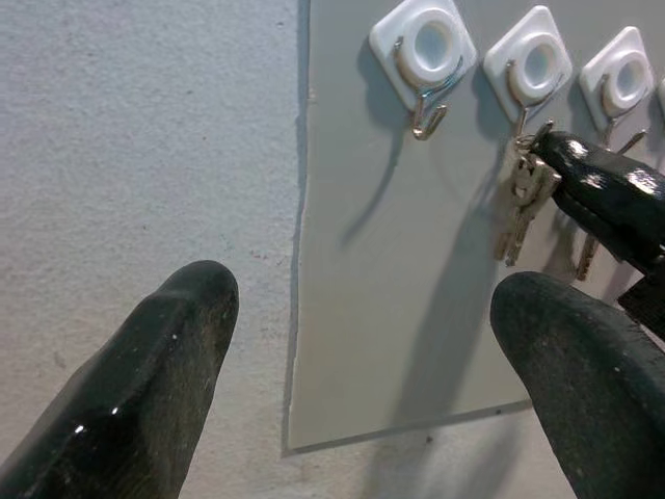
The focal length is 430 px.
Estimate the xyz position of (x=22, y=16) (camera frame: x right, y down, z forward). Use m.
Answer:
(-0.107, -0.078, 0.143)

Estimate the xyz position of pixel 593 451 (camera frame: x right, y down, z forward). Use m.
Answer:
(0.041, 0.032, 0.068)

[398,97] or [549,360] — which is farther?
[398,97]

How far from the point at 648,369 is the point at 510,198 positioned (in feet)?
0.588

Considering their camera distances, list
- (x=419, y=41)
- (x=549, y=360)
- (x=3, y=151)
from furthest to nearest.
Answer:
1. (x=419, y=41)
2. (x=3, y=151)
3. (x=549, y=360)

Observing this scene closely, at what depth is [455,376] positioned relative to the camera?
25.3cm

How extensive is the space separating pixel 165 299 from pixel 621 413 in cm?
7.5

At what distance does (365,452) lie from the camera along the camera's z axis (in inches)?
9.69

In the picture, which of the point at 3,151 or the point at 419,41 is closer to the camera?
the point at 3,151

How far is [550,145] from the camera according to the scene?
19.2 centimetres

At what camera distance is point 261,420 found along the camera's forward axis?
216 mm

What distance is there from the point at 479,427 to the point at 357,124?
20.9cm

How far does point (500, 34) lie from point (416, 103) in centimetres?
5.5

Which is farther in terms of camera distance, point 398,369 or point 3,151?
point 398,369

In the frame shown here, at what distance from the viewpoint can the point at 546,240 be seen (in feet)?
0.802

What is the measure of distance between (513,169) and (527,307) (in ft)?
0.501

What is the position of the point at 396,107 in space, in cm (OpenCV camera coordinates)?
(2.6, -6.4, 19.3)

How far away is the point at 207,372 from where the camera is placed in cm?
8.3

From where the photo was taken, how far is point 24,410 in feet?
0.577

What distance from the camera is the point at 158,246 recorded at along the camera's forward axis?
17.7 cm

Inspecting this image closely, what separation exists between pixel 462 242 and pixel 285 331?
0.339ft

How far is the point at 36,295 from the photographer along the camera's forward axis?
0.545 feet

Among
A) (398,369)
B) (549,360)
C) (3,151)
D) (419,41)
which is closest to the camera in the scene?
(549,360)
